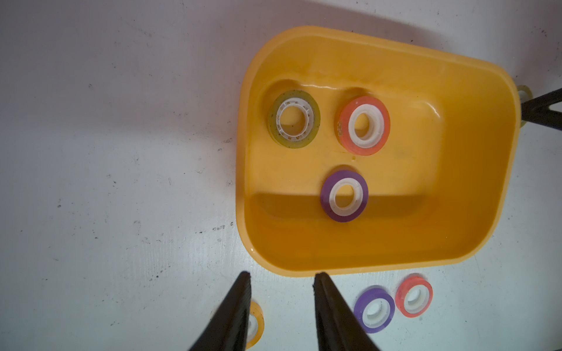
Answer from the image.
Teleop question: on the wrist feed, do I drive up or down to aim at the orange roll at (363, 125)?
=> up
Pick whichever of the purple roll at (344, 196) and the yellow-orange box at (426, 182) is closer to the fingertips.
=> the purple roll
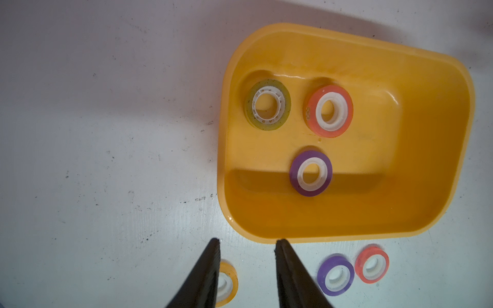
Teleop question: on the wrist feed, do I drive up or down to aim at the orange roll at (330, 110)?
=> up
